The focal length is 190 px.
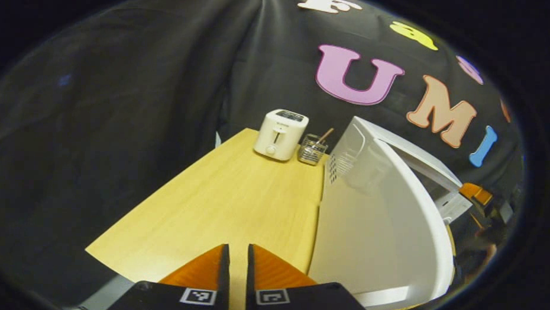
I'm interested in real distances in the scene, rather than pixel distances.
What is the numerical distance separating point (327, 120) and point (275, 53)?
0.357 meters

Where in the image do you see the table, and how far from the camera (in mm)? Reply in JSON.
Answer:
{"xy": [218, 198], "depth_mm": 373}

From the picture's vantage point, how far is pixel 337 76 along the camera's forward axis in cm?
61.4

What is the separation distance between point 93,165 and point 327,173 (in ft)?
2.131

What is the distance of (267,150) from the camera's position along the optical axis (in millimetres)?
574

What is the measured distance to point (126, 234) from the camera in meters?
0.218

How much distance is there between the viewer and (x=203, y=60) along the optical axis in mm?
538

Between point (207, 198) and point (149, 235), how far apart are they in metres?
0.152

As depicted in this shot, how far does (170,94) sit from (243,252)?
502mm

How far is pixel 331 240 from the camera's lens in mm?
278

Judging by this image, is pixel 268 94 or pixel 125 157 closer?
pixel 125 157

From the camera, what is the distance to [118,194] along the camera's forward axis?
405mm

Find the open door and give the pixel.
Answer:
(384, 239)

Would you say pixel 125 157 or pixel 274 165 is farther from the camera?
pixel 274 165

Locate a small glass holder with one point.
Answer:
(311, 150)

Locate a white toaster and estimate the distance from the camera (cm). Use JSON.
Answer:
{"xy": [280, 133], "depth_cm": 54.2}

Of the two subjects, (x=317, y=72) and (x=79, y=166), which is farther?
(x=317, y=72)

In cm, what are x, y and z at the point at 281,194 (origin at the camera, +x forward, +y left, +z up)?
(45.6, -1.8, -10.8)

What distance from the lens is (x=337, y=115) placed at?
2.246ft

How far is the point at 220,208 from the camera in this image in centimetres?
35.1

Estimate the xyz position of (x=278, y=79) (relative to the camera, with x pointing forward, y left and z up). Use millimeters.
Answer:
(687, -24, 337)
